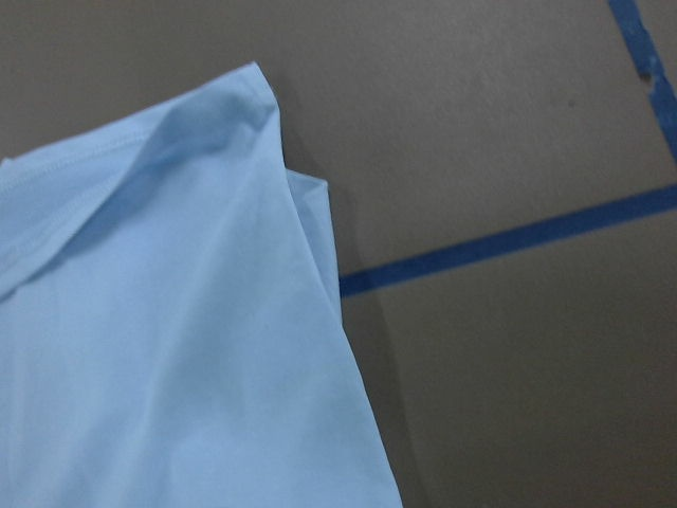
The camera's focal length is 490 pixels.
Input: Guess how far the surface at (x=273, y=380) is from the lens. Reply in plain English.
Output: It's roughly 8.4 in from the lens.
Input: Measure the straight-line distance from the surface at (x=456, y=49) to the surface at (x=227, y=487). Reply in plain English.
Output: 8.7 in or so.
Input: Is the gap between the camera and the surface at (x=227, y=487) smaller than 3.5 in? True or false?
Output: False.
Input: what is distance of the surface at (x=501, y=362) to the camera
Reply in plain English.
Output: Around 7.8 in.
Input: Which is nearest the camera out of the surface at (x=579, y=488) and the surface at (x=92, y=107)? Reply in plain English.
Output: That would be the surface at (x=579, y=488).
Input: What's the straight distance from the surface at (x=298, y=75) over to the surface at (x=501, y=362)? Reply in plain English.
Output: Looks like 6.5 in.
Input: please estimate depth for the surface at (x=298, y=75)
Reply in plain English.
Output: About 9.7 in.
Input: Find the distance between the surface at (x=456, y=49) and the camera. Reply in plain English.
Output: I'd say 9.0 in.
